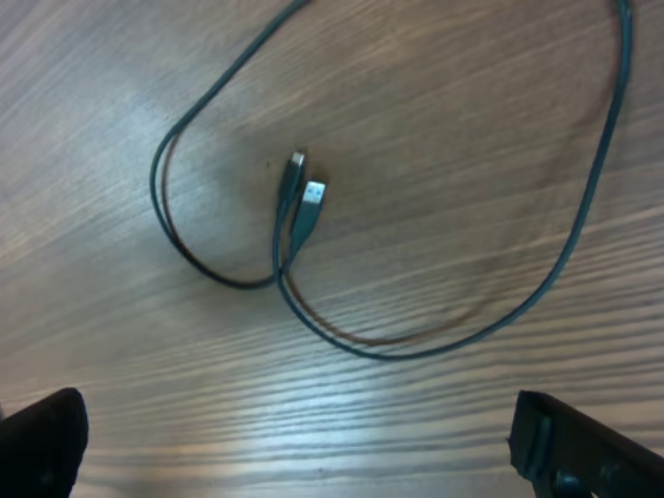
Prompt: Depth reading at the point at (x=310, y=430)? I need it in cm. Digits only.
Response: 34.8

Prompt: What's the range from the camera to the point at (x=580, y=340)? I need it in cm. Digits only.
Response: 26.1

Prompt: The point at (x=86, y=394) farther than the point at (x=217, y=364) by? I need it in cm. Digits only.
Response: 7.5

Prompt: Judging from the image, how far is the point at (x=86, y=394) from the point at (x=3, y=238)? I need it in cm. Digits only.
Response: 17.2

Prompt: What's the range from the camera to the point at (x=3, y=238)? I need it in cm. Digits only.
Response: 40.6

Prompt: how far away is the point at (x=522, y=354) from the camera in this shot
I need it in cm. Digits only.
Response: 27.4

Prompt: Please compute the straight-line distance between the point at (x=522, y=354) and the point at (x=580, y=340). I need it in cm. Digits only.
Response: 3.2

